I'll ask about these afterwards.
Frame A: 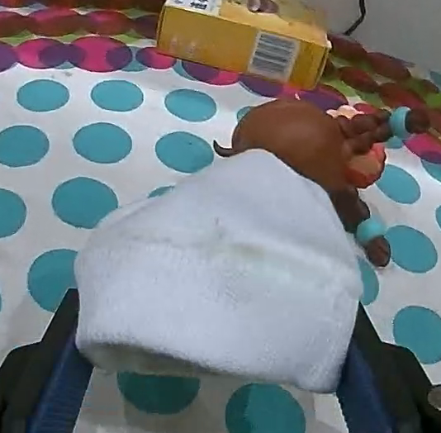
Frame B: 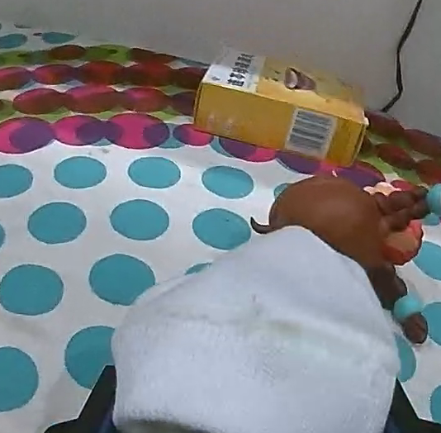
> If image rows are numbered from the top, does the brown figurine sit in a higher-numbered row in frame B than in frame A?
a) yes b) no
a) yes
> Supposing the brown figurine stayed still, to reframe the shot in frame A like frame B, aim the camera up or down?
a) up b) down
a) up
